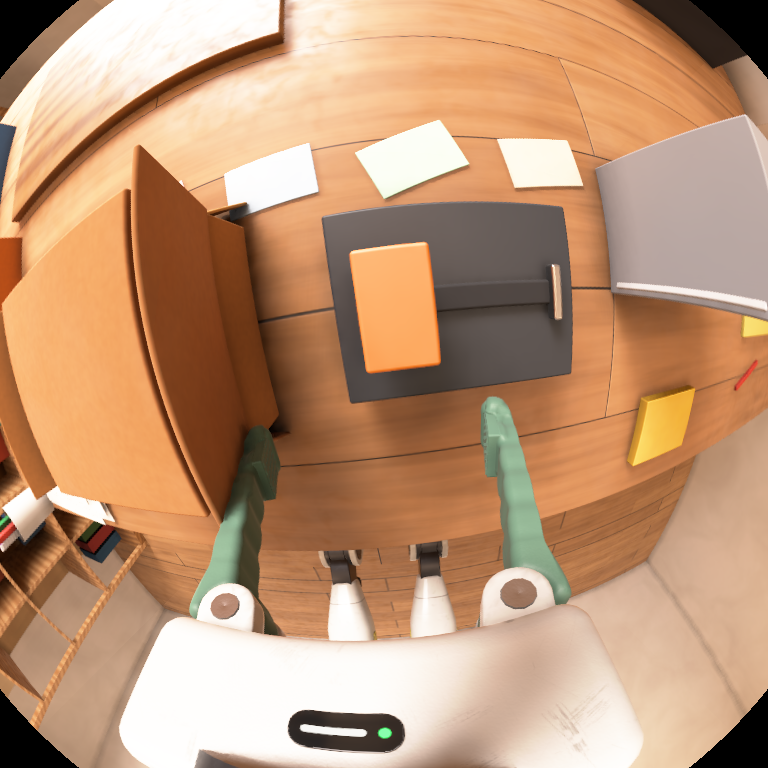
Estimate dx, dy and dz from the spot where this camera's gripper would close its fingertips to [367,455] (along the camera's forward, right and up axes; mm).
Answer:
(96, -11, -35)

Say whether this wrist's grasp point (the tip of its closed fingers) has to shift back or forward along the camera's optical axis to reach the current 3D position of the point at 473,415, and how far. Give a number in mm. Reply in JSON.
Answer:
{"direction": "forward", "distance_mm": 85}

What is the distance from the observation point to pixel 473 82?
16.0 cm

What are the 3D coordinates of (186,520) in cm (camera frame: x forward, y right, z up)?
(30.5, -26.4, -18.3)

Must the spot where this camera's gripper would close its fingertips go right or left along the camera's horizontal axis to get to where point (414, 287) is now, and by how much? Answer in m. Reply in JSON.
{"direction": "right", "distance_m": 0.018}

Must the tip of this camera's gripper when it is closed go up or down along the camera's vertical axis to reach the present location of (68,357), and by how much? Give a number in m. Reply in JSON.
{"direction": "up", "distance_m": 0.045}

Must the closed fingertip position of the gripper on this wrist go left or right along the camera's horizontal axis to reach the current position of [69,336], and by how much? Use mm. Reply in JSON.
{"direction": "left", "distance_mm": 156}

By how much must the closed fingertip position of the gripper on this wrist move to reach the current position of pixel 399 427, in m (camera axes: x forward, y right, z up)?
(0.087, 0.019, -0.008)

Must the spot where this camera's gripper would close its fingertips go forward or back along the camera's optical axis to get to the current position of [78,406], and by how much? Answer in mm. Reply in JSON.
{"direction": "back", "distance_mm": 74}

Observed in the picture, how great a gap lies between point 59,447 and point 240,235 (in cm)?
20.7

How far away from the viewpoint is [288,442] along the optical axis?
26.5cm

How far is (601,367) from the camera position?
0.25 m

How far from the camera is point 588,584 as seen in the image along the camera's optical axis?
1.57 meters

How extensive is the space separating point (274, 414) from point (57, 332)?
0.18 m

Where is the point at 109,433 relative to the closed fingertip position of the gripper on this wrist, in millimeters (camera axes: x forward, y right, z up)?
(-69, -137, 6)

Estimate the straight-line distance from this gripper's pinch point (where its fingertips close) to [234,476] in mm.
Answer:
84

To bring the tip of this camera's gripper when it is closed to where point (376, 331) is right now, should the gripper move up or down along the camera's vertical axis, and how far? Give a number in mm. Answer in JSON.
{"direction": "up", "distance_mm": 54}

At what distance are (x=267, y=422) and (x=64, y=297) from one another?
6.63 inches

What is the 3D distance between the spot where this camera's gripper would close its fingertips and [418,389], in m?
0.04

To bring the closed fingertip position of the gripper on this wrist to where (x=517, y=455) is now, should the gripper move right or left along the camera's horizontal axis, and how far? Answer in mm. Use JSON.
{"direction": "right", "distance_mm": 61}
